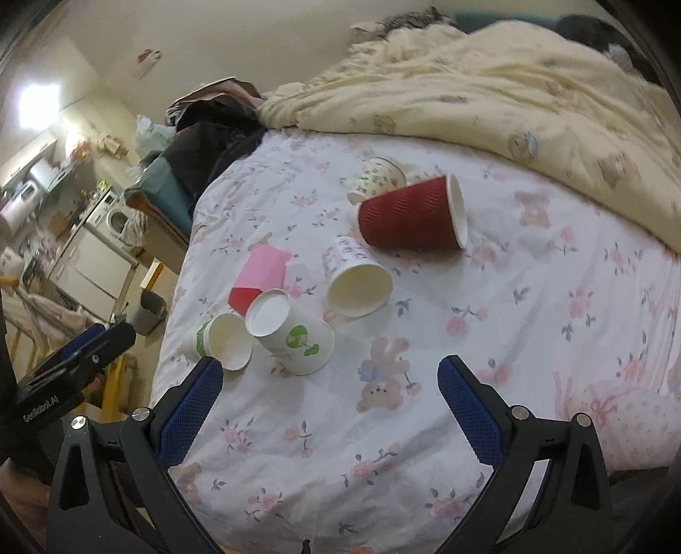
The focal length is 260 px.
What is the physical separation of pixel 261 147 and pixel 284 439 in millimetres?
853

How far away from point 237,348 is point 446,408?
0.829 feet

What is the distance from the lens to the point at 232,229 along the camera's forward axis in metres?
0.519

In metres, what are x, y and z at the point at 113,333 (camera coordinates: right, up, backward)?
(-0.140, -0.032, -0.124)

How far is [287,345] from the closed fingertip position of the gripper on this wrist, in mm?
119

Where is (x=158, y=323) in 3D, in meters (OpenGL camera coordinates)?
(-1.087, -0.251, -1.392)

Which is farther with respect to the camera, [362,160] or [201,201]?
[201,201]

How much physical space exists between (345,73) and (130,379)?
210.7cm

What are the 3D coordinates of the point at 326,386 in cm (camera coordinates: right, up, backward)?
(-0.4, -10.7, -25.7)

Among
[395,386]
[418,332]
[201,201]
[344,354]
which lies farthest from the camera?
[201,201]

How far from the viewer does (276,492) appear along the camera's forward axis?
0.192m

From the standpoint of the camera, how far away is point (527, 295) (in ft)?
0.671

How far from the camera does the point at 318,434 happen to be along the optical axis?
226 mm

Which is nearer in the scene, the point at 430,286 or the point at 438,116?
the point at 430,286

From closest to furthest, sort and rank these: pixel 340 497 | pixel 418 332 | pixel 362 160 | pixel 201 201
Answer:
pixel 340 497
pixel 418 332
pixel 362 160
pixel 201 201

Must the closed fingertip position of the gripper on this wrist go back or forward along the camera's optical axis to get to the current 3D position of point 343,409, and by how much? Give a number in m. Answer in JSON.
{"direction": "forward", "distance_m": 0.104}

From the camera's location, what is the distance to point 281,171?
575 mm

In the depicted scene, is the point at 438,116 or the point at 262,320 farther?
the point at 438,116

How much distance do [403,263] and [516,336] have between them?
0.516 feet

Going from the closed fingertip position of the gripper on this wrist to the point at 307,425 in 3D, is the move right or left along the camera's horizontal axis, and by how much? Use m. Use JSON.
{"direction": "left", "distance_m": 0.024}

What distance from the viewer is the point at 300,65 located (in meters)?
1.107

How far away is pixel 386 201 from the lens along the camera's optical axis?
11.22 inches

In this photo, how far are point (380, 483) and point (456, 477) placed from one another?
6.3cm

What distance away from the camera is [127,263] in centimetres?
217.5

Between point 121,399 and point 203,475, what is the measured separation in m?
1.527

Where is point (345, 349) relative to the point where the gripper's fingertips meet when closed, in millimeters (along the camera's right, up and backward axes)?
(15, -34, -145)

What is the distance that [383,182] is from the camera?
13.43 inches
